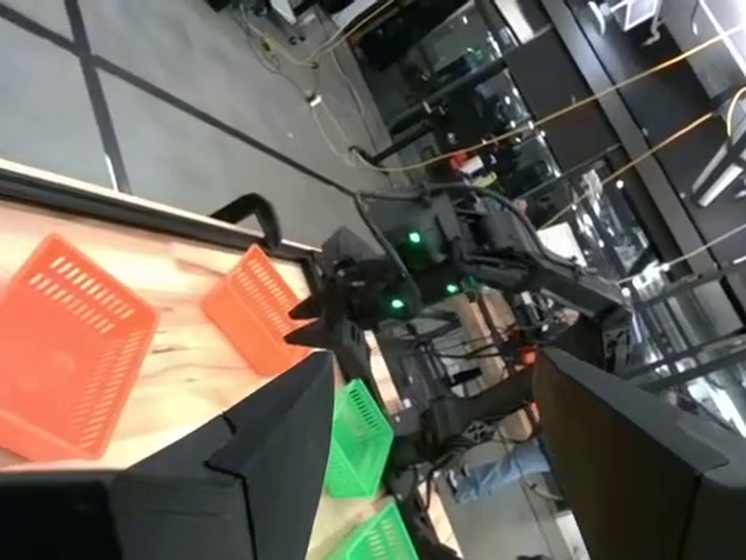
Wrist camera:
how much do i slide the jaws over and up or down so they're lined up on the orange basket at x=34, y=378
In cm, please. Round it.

29 cm to the left, then 15 cm down.

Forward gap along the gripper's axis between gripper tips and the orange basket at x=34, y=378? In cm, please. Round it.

Approx. 24 cm.

